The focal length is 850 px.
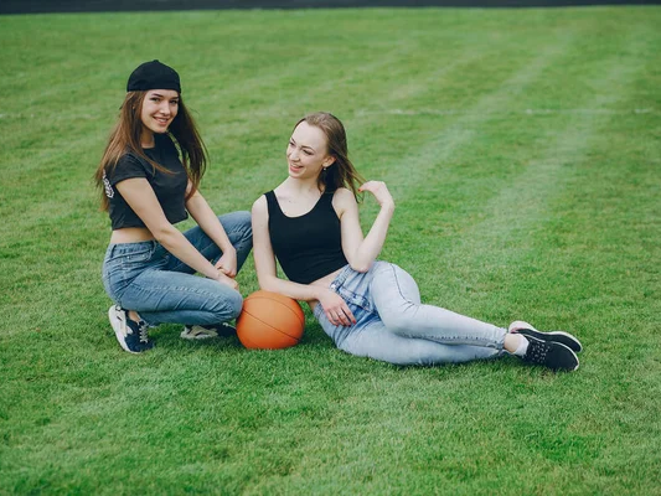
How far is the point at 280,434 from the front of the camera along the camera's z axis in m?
4.48

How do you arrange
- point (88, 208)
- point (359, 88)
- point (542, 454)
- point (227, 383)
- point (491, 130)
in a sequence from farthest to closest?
point (359, 88) → point (491, 130) → point (88, 208) → point (227, 383) → point (542, 454)

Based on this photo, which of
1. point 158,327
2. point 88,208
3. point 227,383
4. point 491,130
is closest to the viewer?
point 227,383

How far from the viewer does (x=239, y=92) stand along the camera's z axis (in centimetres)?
1482

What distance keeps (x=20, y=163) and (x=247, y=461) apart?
7.38 metres

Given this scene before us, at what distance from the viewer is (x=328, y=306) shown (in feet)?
17.9

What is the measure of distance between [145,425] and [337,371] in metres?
1.25

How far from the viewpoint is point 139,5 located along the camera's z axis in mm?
27519

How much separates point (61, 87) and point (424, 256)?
951 cm

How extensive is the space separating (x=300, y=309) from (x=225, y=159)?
542 cm

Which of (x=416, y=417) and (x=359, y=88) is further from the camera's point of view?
(x=359, y=88)

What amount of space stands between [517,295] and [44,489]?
12.6 feet

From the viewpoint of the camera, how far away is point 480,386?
4.99 metres

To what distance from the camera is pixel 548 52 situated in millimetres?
18990

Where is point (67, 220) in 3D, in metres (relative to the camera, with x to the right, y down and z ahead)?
(-2.61, -0.28, 8.53)

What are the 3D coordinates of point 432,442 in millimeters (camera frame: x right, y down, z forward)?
(526, 1003, 4407)

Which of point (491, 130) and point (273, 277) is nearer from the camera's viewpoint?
point (273, 277)

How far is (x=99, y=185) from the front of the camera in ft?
18.9

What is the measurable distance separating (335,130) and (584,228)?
3571 millimetres

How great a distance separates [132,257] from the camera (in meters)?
5.61

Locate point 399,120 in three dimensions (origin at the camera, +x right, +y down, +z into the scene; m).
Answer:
(1.05, -1.93, 12.94)

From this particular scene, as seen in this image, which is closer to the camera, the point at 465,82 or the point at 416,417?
the point at 416,417

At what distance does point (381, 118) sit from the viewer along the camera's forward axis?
13.1m
